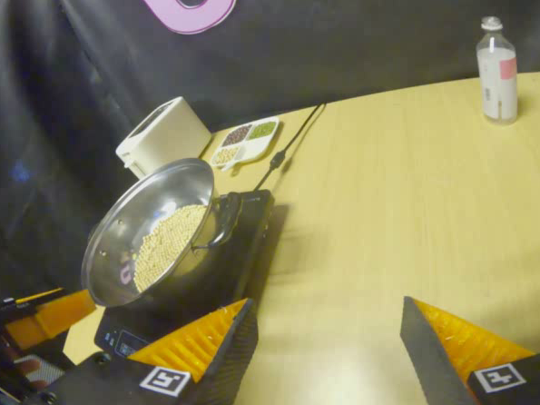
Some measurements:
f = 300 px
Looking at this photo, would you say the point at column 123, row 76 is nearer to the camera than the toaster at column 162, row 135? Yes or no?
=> No
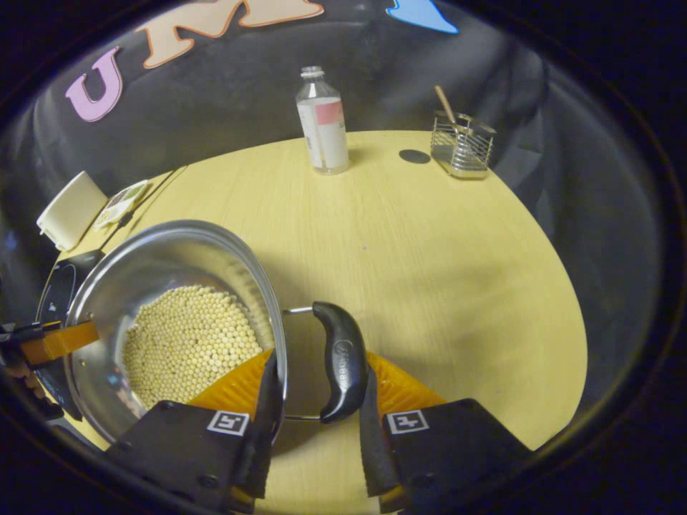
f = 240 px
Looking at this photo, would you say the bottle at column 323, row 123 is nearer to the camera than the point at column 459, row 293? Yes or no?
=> No
